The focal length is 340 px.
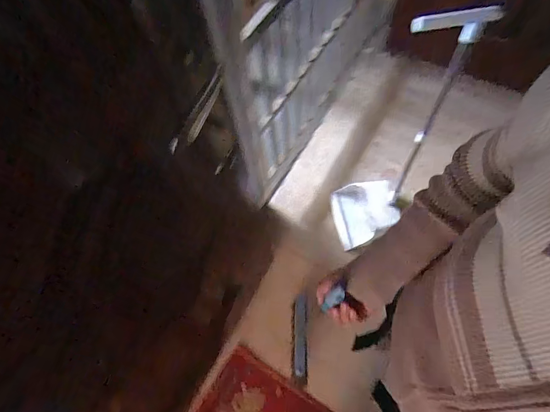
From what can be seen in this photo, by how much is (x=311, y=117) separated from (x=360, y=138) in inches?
14.60

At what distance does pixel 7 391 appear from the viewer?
2.973 ft

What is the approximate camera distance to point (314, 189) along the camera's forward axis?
167.6 centimetres

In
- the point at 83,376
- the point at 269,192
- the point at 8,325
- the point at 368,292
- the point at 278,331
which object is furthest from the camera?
the point at 269,192

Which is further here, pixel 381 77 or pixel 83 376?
pixel 381 77

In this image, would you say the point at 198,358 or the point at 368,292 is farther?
the point at 198,358

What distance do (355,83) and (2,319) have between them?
4.699 feet

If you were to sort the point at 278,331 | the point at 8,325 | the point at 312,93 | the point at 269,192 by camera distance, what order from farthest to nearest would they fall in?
the point at 269,192, the point at 312,93, the point at 278,331, the point at 8,325

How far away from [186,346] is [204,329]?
7.4 centimetres

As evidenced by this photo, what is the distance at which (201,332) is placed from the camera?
1140 millimetres

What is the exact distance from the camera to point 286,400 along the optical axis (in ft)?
3.691

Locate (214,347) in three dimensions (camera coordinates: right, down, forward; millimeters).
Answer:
(-200, 473, 1149)

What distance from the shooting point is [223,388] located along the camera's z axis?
1.113 meters

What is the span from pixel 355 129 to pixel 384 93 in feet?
0.636

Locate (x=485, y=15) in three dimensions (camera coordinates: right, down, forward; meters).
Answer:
(0.365, -0.331, 0.597)

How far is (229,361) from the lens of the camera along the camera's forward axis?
112.4 cm

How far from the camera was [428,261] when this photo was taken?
0.454 metres

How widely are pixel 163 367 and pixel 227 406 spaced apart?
0.239 metres

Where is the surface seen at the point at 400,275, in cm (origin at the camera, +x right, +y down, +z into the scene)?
(16.9, 9.2, 46.3)

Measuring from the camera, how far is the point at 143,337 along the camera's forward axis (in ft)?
3.544

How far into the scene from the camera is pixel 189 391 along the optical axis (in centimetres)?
110.3

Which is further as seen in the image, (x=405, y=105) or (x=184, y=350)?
(x=405, y=105)

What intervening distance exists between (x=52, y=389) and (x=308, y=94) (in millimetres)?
1249
